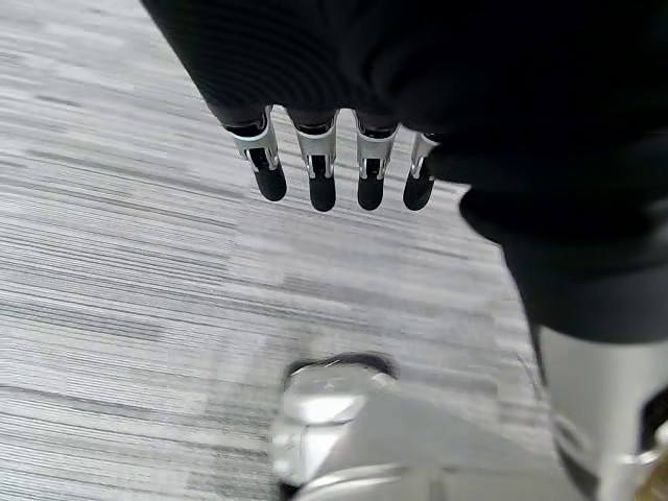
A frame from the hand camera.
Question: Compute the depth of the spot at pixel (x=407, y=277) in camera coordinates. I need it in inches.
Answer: Roughly 24.2 inches from the viewpoint.

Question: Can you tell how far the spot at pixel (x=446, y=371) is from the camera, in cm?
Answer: Maybe 57.2 centimetres.

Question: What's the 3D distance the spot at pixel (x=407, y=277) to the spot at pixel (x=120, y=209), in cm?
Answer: Close to 51.6 centimetres.

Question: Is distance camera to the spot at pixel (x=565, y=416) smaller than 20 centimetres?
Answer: yes

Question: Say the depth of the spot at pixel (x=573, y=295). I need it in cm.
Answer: That's 7.0 centimetres.

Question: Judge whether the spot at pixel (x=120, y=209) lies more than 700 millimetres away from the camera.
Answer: no

